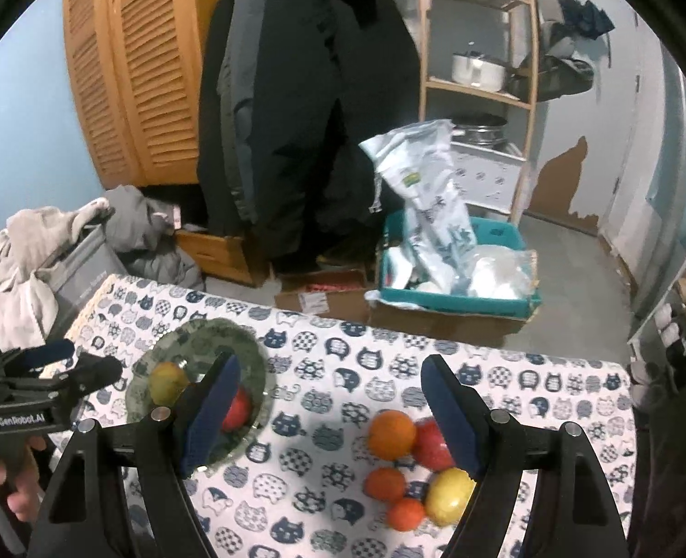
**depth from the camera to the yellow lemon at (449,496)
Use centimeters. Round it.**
Looks like 22 cm.

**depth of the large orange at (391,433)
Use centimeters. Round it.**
Looks like 28 cm.

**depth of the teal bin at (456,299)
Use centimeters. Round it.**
Looks like 51 cm.

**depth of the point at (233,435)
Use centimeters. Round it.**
Looks like 32 cm.

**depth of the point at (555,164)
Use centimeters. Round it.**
Looks like 115 cm.

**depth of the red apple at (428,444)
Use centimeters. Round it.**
Looks like 27 cm.

